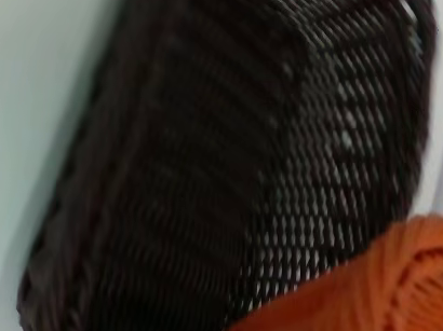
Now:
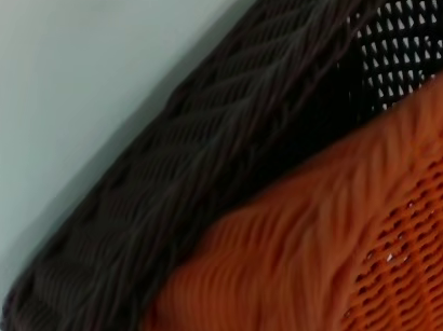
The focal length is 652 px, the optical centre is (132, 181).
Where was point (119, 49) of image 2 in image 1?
[28, 62]
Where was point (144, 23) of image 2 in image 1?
[41, 32]
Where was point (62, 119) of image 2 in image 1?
[3, 137]
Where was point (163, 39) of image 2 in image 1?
[65, 38]
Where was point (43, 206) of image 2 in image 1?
[17, 213]
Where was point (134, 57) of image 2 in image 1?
[45, 63]
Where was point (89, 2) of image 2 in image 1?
out of view
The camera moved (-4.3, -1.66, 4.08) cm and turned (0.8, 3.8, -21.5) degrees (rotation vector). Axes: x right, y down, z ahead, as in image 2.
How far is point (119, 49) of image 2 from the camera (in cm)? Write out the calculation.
Match in image 1: (28, 62)
Lens distortion: small
Without the rotation = (28, 62) rotated by (-0.8, -3.8, 21.5) degrees = (34, 32)
Parallax in x = 34 - 119 = -85 px
Pixels from centre = 34 - 132 = -98 px
Depth = (focal length * move right - pixels from centre * move ahead) / parallax = (652 * (-4.3) - (-98) * 4.08) / (-85) = (-2803.6 - (-399.84)) / (-85) = -2403.76 / (-85) = 28.3 cm
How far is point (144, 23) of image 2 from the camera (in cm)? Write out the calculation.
Match in image 1: (41, 32)
Lens distortion: small
Without the rotation = (41, 32) rotated by (-0.8, -3.8, 21.5) degrees = (58, 9)
Parallax in x = 58 - 144 = -86 px
Pixels from centre = 58 - 132 = -74 px
Depth = (focal length * move right - pixels from centre * move ahead) / parallax = (652 * (-4.3) - (-74) * 4.08) / (-86) = (-2803.6 - (-301.92)) / (-86) = -2501.68 / (-86) = 29.1 cm
